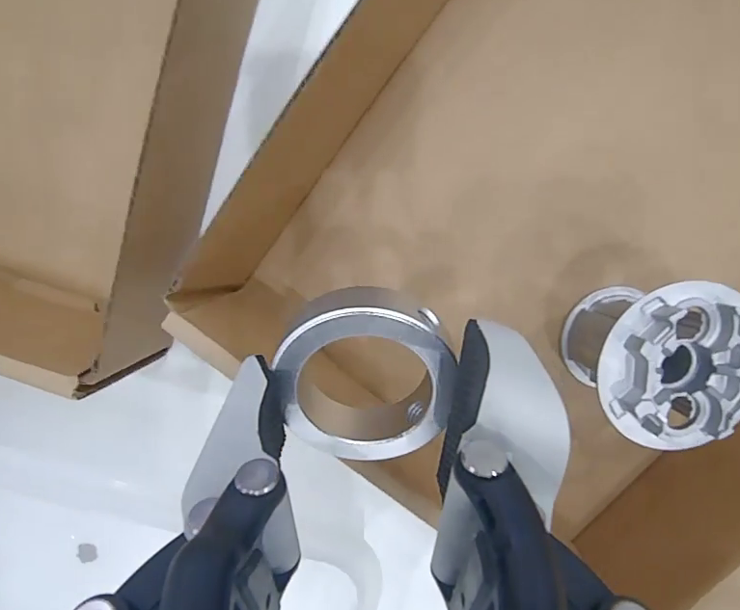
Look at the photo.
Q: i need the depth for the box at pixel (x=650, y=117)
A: It's roughly 18.7 cm from the lens.
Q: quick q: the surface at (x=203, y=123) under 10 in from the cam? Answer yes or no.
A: Yes
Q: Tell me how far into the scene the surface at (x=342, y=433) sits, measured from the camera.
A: 12.4 cm.
